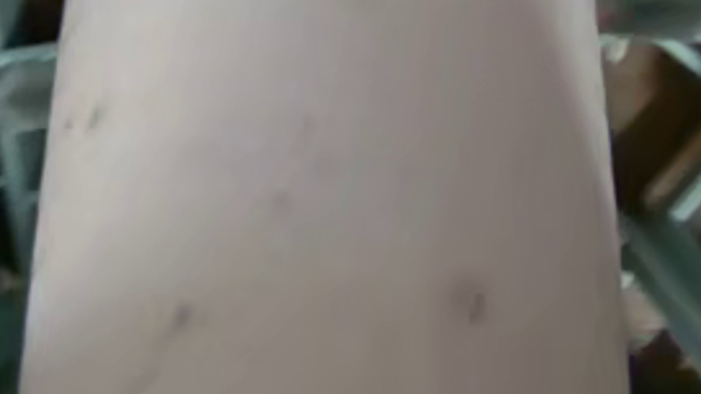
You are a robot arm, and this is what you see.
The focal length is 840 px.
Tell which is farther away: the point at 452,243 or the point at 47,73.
the point at 47,73

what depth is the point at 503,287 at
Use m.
approx. 0.076 metres

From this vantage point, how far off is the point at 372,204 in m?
approx. 0.073 metres

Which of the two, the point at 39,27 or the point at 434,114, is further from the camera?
the point at 39,27

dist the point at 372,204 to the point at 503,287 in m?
approx. 0.014 metres

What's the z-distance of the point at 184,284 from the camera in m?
approx. 0.072 metres

